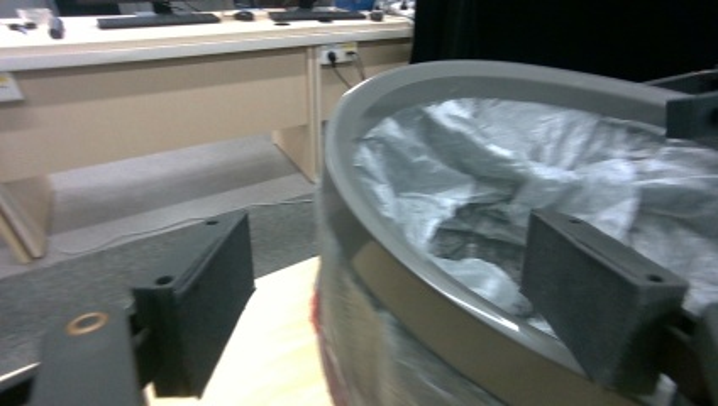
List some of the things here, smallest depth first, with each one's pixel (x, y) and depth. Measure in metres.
1. wooden desk: [271, 357]; 0.386 m
2. wooden desk: [92, 97]; 1.227 m
3. black keyboard: [163, 19]; 1.458 m
4. white power outlet: [342, 53]; 1.589 m

